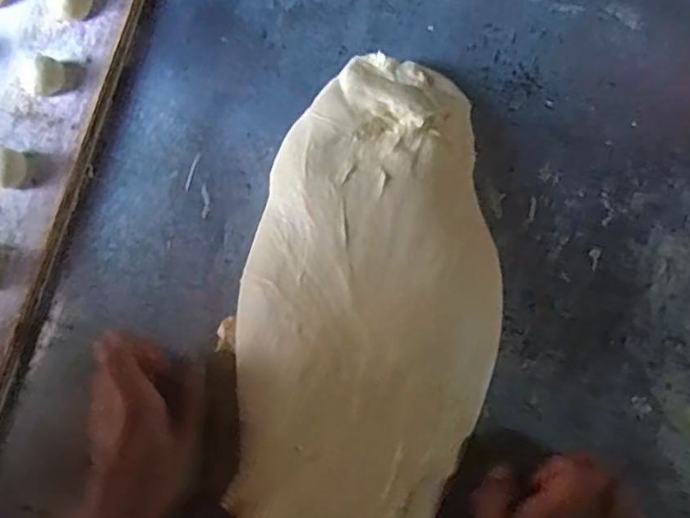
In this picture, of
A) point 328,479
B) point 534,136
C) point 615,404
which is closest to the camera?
point 328,479

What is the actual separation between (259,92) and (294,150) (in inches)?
3.24

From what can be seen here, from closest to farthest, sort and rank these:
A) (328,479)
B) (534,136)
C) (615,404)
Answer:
(328,479), (615,404), (534,136)

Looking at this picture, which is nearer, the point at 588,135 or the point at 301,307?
the point at 301,307

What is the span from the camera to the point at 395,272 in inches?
17.07

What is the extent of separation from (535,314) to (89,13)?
0.45 meters

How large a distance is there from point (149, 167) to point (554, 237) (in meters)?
0.33

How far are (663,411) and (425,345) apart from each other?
0.587ft

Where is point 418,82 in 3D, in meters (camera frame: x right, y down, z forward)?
(0.058, -0.141, 0.499)

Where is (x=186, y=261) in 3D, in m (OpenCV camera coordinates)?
(-0.127, 0.002, 0.487)

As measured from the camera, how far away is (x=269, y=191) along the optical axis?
19.04 inches

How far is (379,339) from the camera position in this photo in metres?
0.43

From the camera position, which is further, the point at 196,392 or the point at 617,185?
the point at 617,185

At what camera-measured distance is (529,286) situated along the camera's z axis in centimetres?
49.1

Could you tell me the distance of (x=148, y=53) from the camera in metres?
0.52

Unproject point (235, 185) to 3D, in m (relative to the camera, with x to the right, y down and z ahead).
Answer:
(-0.090, -0.060, 0.502)

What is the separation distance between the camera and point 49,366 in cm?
46.3

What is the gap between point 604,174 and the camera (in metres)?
0.51

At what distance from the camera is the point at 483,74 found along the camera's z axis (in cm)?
53.1

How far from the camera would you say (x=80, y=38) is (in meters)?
0.51

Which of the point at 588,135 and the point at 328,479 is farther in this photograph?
the point at 588,135

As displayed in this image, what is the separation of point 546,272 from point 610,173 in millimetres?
97

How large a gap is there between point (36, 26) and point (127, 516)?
404mm
